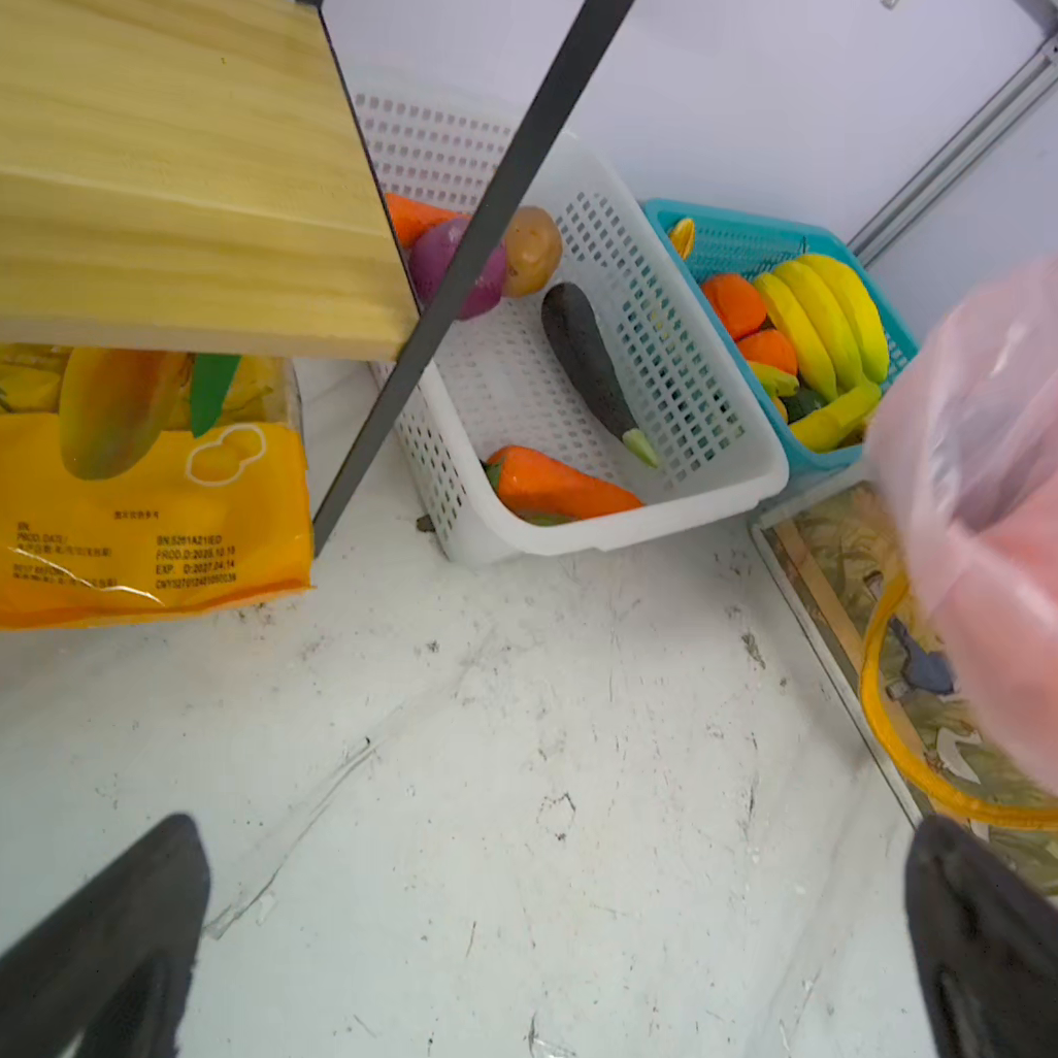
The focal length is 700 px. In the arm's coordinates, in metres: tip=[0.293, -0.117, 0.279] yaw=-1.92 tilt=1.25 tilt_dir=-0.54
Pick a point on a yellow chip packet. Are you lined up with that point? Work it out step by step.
Yellow chip packet: at (131, 459)
Where the gripper would land if lowered vertically: (214, 1038)
Error right in the picture: about -0.098 m
Error up in the picture: about 0.172 m
Picture right, in the arm's axes = (cos(yaw), sin(yaw)) = (cos(-1.92), sin(-1.92)) = (-0.342, -0.940)
Picture up, in the arm's axes = (-sin(yaw), cos(yaw)) = (0.940, -0.342)
Move = error right * picture right + error up * picture up = -0.098 * (-0.342, -0.940) + 0.172 * (0.940, -0.342) = (0.195, 0.033) m
New position = tip + move = (0.293, -0.117) + (0.195, 0.033) = (0.488, -0.084) m
Length of the move = sqrt(0.195^2 + 0.033^2) = 0.198 m
Lined up (within 0.02 m)? 0.198 >= 0.02, so no
